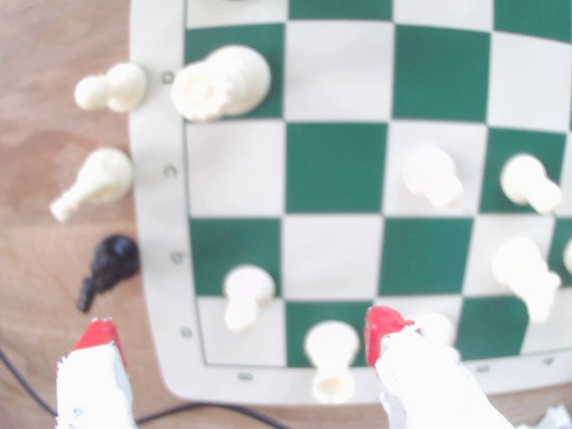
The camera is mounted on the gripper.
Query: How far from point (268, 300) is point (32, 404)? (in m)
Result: 0.179 m
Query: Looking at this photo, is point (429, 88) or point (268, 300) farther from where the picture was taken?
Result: point (268, 300)
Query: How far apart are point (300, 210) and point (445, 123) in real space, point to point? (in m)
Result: 0.064 m
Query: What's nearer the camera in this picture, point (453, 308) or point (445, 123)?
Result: point (445, 123)
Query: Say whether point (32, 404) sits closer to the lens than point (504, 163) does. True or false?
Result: false
